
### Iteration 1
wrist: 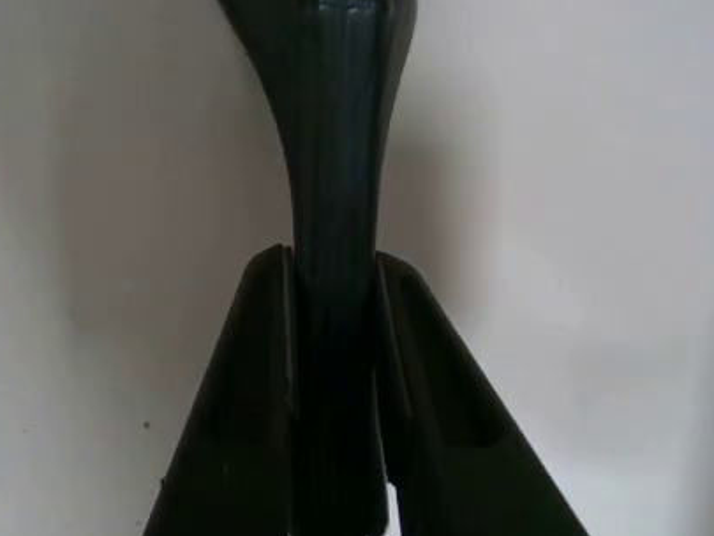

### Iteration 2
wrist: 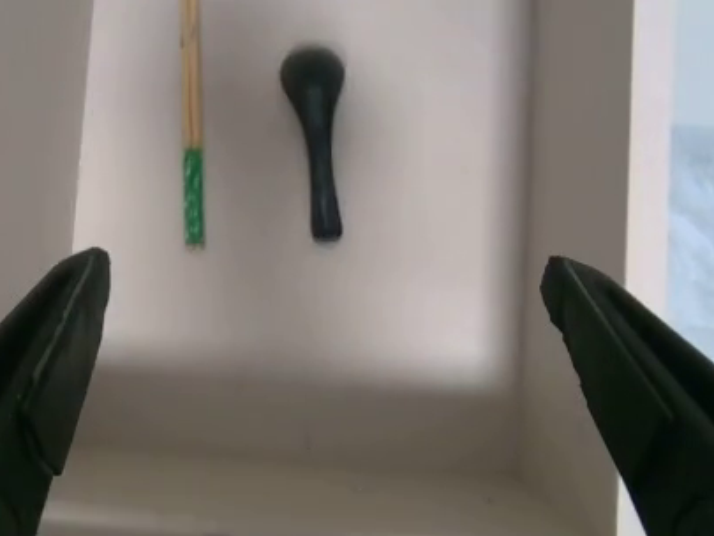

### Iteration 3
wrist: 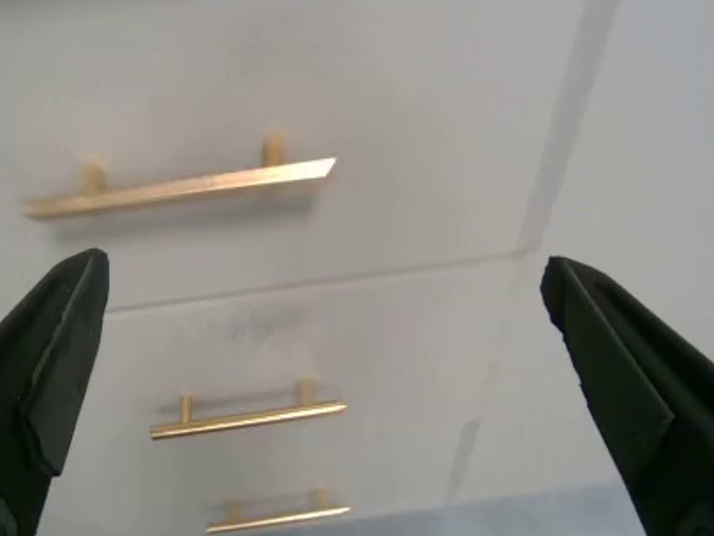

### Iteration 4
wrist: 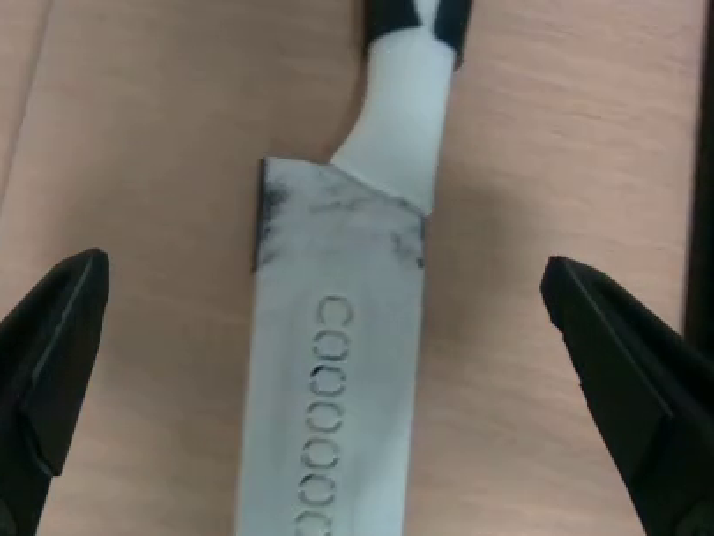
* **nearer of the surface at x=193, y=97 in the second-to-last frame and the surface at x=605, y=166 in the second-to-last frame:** the surface at x=193, y=97 in the second-to-last frame
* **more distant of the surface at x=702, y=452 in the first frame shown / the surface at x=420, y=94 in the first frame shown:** the surface at x=702, y=452 in the first frame shown
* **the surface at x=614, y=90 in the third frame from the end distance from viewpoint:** 32.8 cm
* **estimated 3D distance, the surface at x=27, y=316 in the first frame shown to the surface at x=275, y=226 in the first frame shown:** 6.8 cm
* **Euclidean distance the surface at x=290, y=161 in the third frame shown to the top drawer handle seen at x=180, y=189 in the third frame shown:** 5.5 cm
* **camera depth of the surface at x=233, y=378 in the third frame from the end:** 40.6 cm
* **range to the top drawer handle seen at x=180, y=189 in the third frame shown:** 26.9 cm
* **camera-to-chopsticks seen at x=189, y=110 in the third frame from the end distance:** 41.5 cm
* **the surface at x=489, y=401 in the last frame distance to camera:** 16.8 cm
